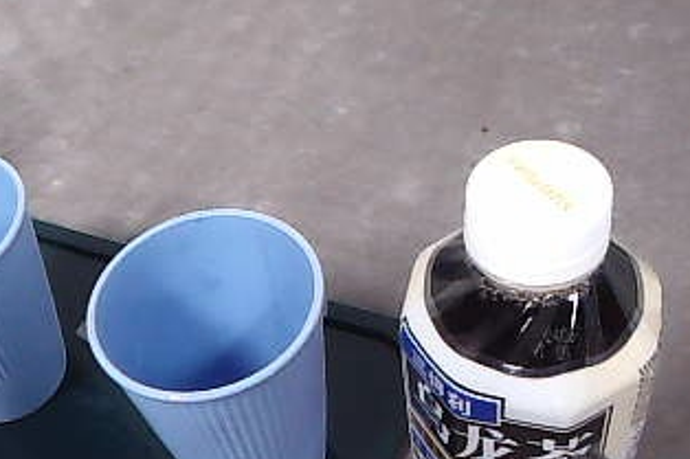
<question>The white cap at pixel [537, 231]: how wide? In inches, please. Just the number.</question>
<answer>1.2</answer>
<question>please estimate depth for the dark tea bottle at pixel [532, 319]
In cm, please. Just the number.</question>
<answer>22.4</answer>
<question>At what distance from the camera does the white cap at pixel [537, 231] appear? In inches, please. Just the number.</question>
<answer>8.3</answer>
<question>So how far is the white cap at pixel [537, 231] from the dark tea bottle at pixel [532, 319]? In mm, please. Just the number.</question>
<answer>24</answer>
